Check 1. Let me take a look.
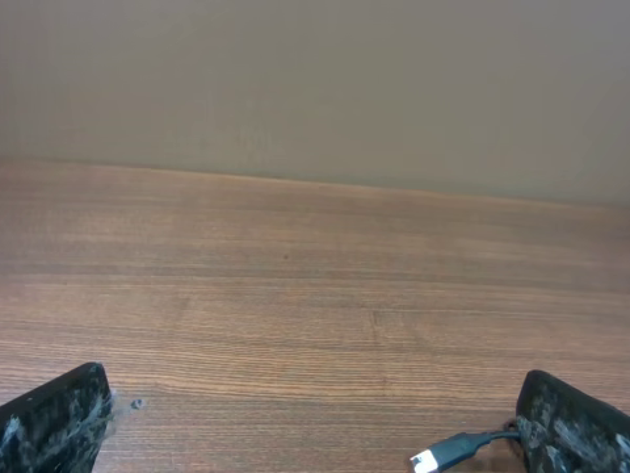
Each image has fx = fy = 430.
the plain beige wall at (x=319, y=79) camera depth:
56cm
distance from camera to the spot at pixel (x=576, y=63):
55cm
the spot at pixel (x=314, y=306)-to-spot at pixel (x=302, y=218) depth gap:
14cm
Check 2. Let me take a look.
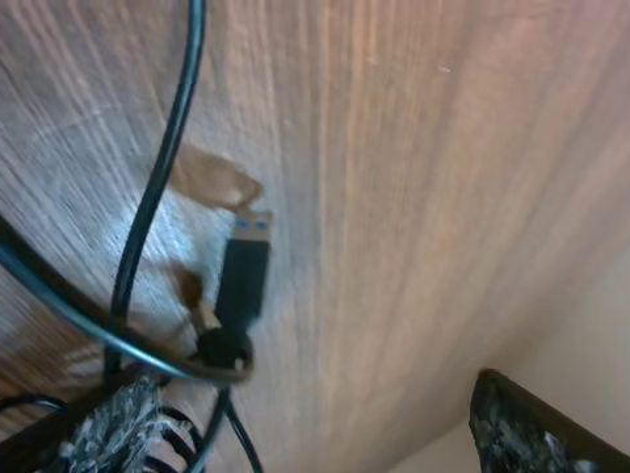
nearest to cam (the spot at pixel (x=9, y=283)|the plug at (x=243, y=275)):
the spot at pixel (x=9, y=283)
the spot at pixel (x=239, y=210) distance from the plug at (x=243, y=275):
3cm
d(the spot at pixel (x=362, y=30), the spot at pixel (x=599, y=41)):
13cm
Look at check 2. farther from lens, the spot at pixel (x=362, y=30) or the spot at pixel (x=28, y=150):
the spot at pixel (x=362, y=30)
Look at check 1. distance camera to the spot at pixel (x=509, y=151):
61cm
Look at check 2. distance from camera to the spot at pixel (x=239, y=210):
15cm
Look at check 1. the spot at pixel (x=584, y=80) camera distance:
56cm
